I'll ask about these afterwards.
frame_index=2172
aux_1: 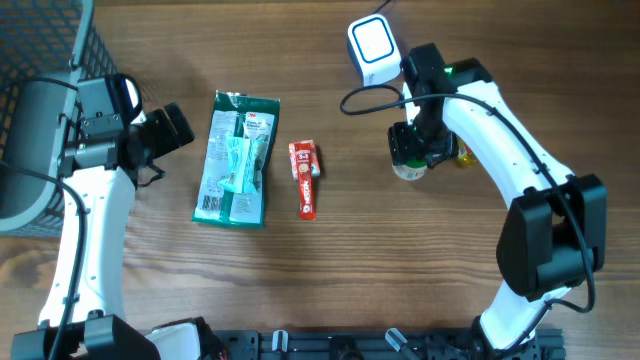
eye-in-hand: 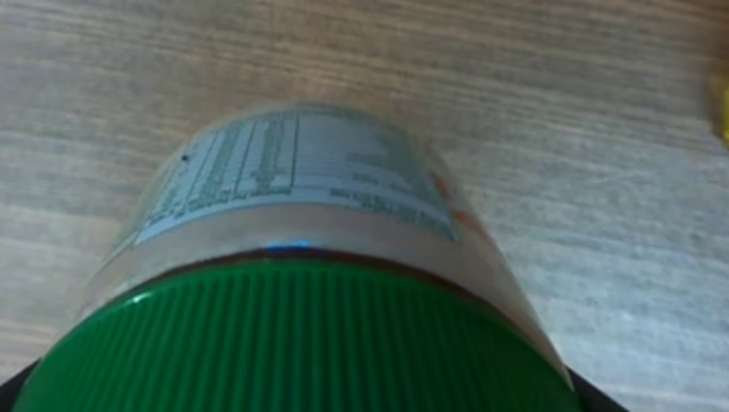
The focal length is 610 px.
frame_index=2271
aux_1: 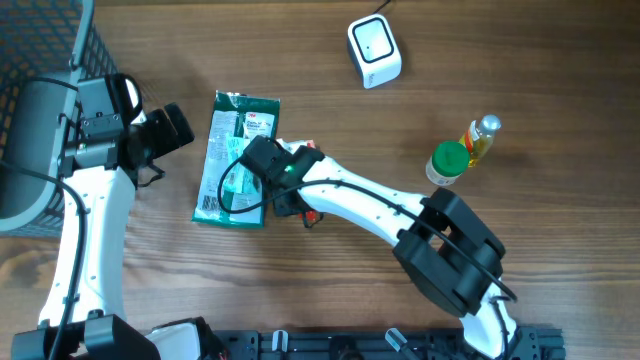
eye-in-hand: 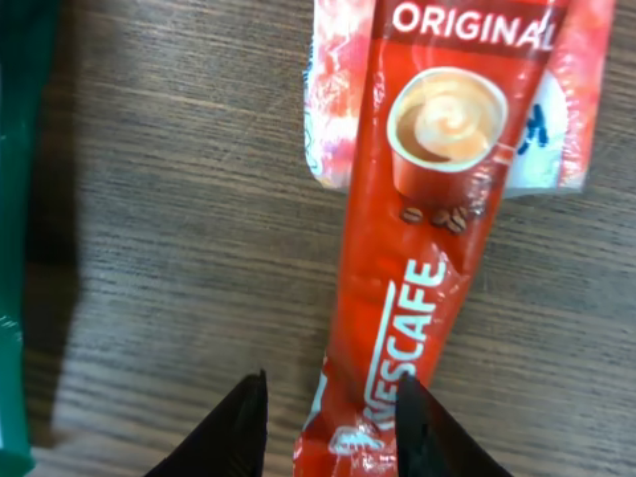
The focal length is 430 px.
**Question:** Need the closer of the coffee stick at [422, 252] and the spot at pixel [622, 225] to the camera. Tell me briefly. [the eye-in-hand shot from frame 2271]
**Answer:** The coffee stick at [422, 252] is closest.

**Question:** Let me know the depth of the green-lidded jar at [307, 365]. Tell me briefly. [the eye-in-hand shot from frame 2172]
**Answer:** 2.1 inches from the camera.

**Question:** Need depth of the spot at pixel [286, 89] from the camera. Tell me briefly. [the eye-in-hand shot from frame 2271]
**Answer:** 4.0 inches from the camera.

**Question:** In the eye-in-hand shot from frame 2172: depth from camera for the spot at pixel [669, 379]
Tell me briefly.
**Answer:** 8.6 inches.

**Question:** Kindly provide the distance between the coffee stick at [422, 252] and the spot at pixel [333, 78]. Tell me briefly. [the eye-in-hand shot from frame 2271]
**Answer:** Around 1.4 inches.

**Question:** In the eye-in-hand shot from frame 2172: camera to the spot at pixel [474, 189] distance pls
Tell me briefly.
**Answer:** That's 7.0 inches.

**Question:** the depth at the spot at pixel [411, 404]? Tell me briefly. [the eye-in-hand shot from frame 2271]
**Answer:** Close to 3.1 inches.

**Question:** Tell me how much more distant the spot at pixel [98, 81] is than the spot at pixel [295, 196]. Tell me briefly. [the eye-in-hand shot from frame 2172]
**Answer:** 3.2 inches more distance.

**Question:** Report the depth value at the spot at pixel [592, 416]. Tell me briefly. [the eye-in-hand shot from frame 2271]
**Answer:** The camera is 4.7 inches from the spot at pixel [592, 416].

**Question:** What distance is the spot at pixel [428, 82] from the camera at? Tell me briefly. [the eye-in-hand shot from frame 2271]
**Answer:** About 2.6 inches from the camera.

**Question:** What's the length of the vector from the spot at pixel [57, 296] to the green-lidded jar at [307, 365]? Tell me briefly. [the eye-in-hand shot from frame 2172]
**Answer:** Somewhere around 6.7 inches.

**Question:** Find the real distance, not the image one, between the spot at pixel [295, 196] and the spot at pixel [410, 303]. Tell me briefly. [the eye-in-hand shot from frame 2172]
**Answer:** It's about 0.8 inches.

